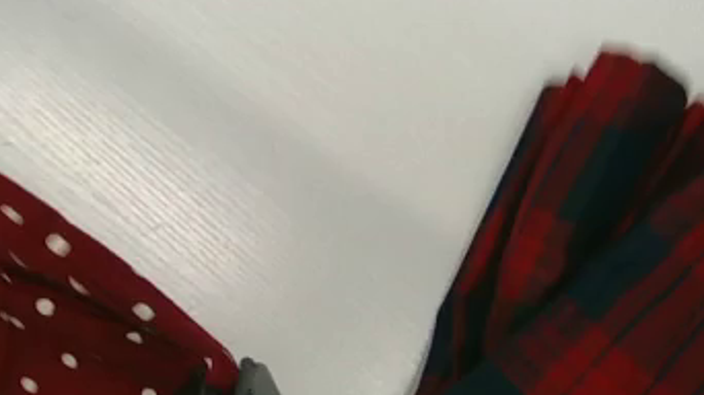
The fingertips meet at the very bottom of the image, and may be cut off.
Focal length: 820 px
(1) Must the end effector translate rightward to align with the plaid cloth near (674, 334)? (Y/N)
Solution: Y.
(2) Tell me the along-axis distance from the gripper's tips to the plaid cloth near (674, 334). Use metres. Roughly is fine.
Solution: 0.12
